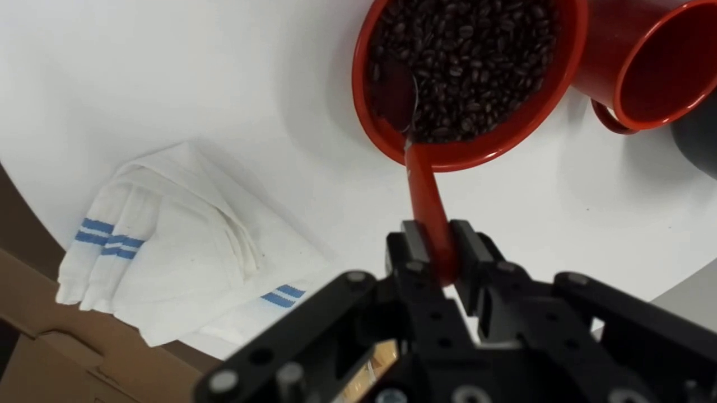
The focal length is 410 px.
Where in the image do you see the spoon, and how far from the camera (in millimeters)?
(424, 187), 178 millimeters

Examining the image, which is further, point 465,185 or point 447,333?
point 465,185

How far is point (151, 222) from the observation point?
32.4 cm

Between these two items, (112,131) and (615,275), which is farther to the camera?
(615,275)

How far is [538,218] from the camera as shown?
458mm

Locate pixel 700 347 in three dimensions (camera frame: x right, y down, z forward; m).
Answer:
(0.078, 0.034, 0.094)

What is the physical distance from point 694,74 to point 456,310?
304 millimetres

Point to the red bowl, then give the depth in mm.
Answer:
[507,140], 308 mm

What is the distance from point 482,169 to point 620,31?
160mm

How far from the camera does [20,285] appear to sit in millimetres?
589

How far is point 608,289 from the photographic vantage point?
117mm

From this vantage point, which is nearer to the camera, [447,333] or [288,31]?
[447,333]

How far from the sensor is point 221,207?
324 millimetres

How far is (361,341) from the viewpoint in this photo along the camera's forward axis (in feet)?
0.405

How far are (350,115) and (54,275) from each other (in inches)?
21.41

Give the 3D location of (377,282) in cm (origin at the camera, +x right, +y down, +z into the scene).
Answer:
(0.6, 2.4, 12.2)

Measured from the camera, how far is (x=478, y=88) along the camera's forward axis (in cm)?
31.3

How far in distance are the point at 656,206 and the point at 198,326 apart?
0.539 m

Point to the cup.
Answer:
[602,47]

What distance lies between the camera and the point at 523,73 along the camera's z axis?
30.6cm
